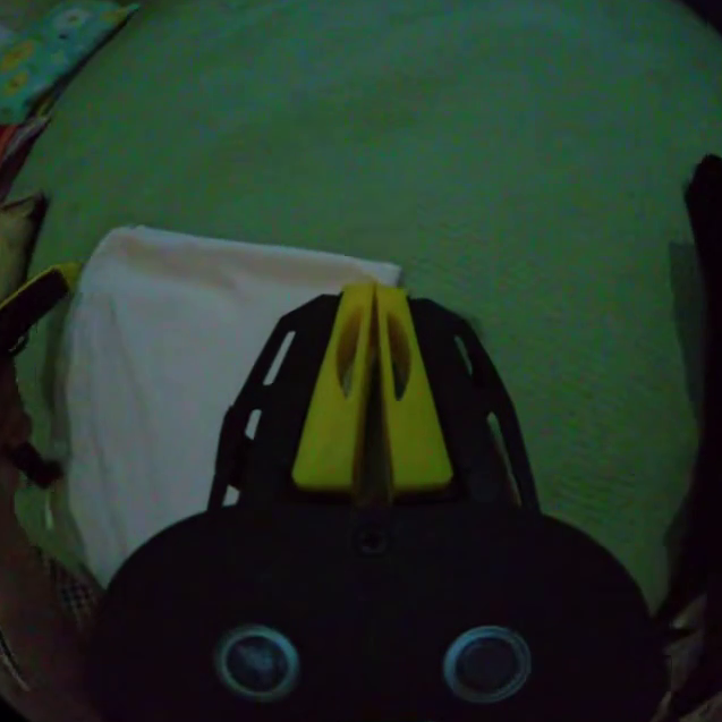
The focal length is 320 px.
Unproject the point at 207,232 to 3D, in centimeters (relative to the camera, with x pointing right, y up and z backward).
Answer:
(-16.4, 12.8, -29.9)

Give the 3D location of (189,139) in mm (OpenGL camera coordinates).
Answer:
(-244, 289, -336)

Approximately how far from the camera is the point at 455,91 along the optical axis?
0.278 metres

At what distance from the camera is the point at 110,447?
0.938 feet

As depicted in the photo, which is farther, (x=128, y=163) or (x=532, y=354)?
(x=128, y=163)

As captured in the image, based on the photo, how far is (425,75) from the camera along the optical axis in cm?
28.9

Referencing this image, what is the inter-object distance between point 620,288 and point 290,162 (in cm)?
35.5

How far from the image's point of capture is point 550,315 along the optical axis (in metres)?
0.234

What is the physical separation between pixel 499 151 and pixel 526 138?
0.133 feet

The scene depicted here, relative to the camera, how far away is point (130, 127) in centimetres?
37.9

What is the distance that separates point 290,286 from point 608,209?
0.316 meters

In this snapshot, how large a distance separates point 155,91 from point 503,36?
625 millimetres

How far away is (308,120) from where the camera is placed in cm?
30.4

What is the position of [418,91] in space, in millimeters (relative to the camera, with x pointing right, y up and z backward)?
(65, 314, -286)

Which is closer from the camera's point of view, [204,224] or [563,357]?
[563,357]

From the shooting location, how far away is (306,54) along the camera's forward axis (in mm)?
331

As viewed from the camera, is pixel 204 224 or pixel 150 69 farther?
pixel 150 69

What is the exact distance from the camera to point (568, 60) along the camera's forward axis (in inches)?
10.19

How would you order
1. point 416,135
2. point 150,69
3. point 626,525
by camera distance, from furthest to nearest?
point 150,69 > point 416,135 > point 626,525

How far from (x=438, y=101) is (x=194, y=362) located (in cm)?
38.2

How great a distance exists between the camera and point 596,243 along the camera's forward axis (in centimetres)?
23.1

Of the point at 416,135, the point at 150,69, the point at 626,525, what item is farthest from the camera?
the point at 150,69

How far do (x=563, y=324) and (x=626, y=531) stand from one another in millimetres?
193
